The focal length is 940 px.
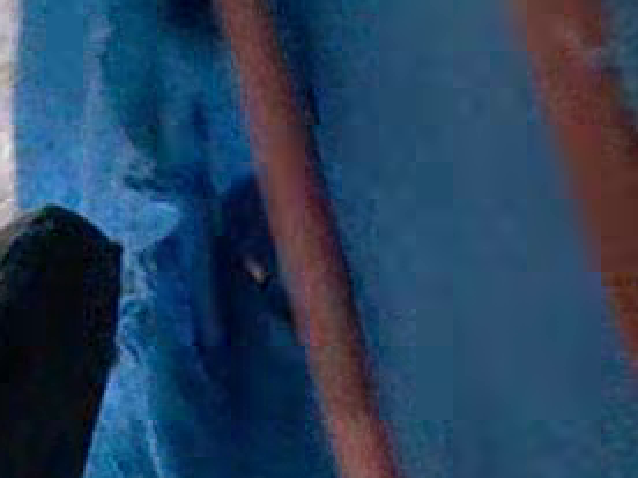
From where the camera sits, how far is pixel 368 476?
108 mm

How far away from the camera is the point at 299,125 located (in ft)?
0.354

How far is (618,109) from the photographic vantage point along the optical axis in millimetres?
67

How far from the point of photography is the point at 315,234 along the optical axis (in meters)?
0.110

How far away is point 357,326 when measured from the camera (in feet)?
0.357

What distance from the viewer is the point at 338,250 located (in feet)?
0.358

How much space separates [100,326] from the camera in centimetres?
9.4

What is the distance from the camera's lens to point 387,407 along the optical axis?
0.349 feet
